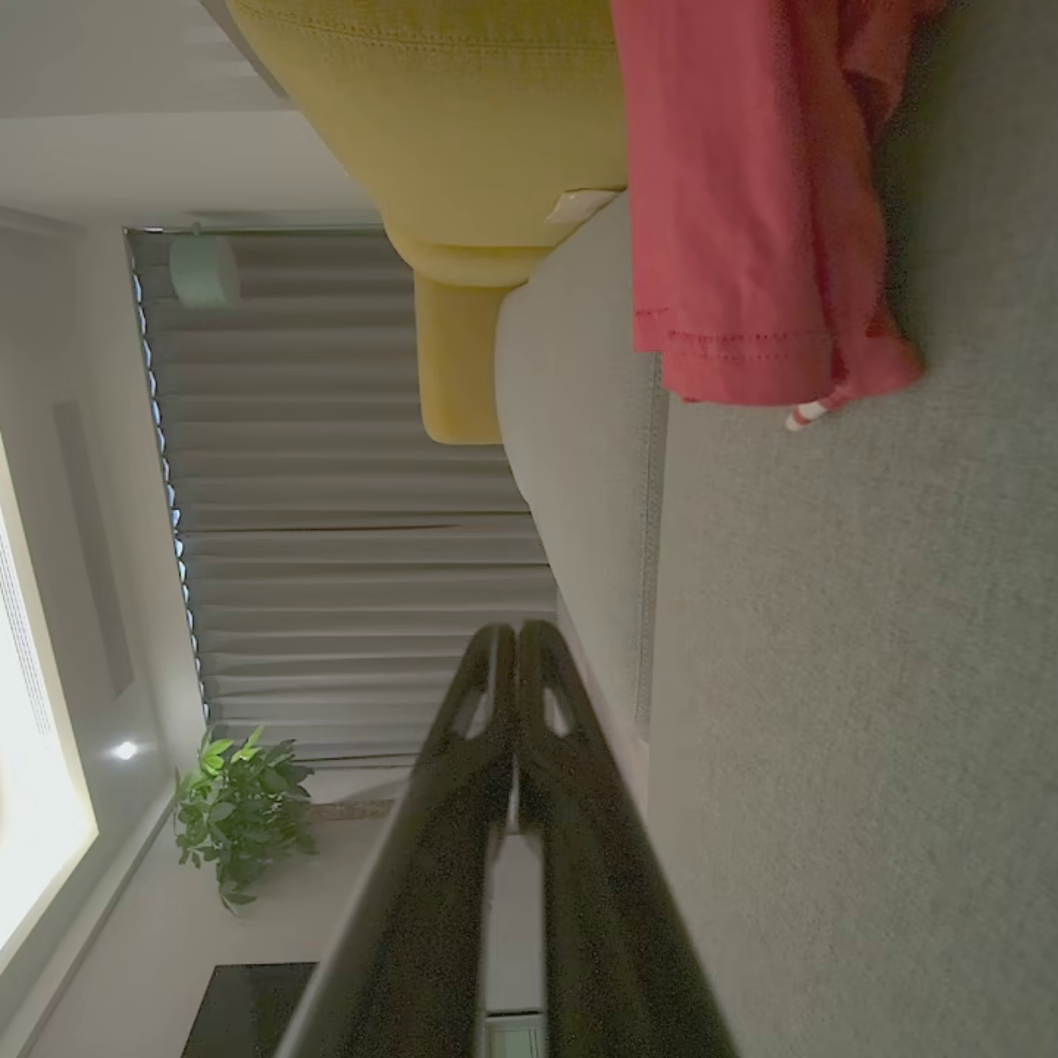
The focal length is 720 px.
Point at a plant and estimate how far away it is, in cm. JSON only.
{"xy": [244, 828], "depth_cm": 345.5}
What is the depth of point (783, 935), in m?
0.255
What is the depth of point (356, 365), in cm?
374.4
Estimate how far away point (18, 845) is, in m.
3.168
